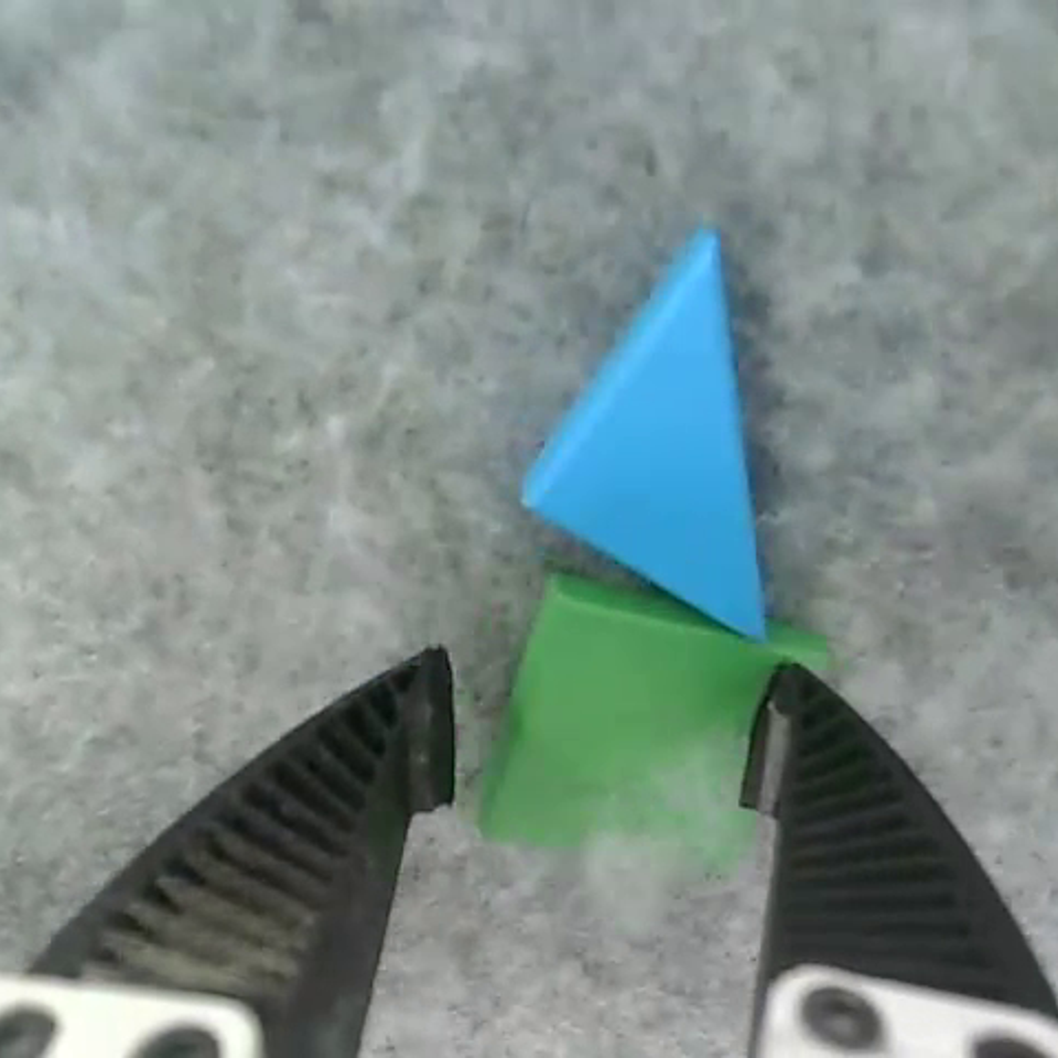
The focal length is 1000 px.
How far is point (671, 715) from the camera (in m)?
0.126
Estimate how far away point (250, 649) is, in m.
0.129
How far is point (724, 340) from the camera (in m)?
0.103
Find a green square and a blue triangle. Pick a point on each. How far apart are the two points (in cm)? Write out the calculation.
Green square: pixel (633, 719), depth ≈ 12.6 cm
Blue triangle: pixel (664, 439), depth ≈ 10.7 cm
Offset in the image plane ≈ 3.4 cm
Depth offset = 12.6 − 10.7 = 1.9 cm
Straight-line distance = √(offset in the image plane² + depth offset²) = √(3.4² + 1.9²) = 3.9 cm
